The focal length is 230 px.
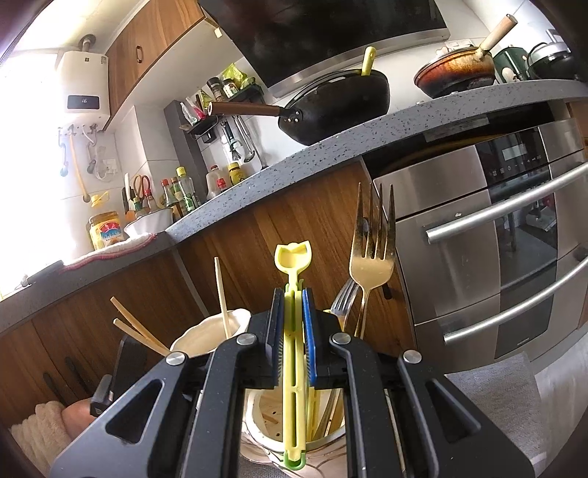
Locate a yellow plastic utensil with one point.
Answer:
(294, 386)

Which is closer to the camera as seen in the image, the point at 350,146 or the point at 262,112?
the point at 350,146

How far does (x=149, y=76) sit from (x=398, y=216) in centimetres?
111.7

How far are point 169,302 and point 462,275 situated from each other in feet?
2.03

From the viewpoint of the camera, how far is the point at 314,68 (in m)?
0.73

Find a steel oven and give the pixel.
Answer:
[496, 257]

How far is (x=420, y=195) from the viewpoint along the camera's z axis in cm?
31.4

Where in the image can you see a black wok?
(330, 106)

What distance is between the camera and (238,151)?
955 mm

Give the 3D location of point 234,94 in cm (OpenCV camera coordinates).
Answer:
(-24.8, -63.5, 81.2)

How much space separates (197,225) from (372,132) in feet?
1.21

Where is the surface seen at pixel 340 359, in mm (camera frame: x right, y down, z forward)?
(18, 42, 72)

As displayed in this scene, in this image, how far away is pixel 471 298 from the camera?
32.2 centimetres

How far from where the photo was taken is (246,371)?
0.07 m

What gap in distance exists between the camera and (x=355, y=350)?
7.1cm

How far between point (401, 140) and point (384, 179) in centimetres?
6.9

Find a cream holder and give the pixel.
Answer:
(264, 423)

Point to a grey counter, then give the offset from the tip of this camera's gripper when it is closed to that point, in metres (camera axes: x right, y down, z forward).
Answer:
(330, 147), offset (0.058, -0.177, 0.186)

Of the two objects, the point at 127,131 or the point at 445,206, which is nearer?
the point at 445,206

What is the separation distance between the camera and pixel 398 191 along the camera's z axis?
325 mm

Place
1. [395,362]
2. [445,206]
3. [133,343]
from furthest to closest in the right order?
[445,206] > [133,343] > [395,362]

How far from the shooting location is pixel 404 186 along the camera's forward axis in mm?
320

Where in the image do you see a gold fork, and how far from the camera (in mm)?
(371, 257), 126 mm
